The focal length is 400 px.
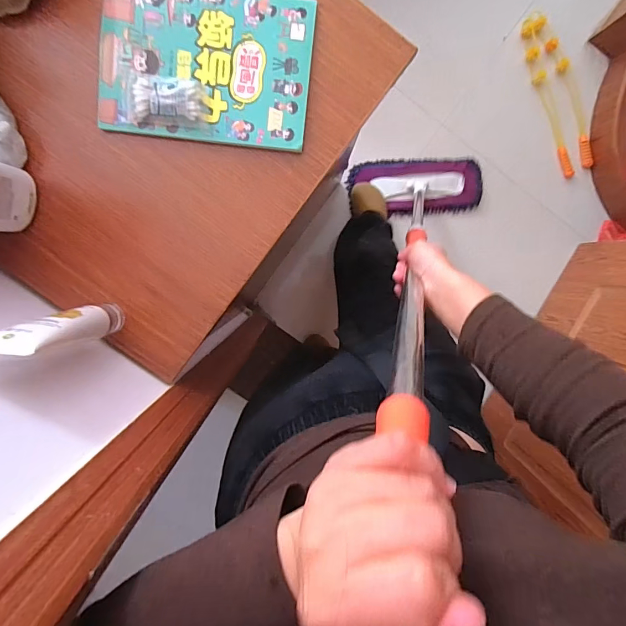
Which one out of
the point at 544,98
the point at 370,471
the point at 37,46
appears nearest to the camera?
the point at 370,471

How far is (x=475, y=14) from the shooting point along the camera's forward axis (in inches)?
47.83

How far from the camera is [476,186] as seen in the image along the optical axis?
1.207 m

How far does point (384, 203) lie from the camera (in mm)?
1182

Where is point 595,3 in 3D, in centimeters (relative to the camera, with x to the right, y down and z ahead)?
(87.4, -95.9, 117.6)

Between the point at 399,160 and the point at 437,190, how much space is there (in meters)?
0.152

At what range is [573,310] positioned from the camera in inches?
43.35

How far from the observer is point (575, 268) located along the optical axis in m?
1.202

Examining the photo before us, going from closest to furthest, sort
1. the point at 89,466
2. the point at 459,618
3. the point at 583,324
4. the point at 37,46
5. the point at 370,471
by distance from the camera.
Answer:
the point at 459,618 < the point at 370,471 < the point at 89,466 < the point at 37,46 < the point at 583,324

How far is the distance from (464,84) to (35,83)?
3.923ft

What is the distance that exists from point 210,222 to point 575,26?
140.3 cm

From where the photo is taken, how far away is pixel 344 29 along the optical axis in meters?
0.454

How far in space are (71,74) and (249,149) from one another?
221mm

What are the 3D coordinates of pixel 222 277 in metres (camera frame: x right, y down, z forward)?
(-0.111, -0.045, 0.493)

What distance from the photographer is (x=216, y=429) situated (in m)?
0.585

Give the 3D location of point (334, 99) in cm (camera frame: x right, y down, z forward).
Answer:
(2.6, -25.4, 46.4)

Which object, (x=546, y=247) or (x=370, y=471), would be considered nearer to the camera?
(x=370, y=471)

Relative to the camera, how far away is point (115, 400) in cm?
45.0

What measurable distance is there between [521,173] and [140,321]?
1.247 meters

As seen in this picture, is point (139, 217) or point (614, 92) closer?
point (139, 217)

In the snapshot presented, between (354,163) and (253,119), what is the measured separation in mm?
815

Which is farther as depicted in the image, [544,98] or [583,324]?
[544,98]

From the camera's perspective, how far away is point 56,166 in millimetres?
478
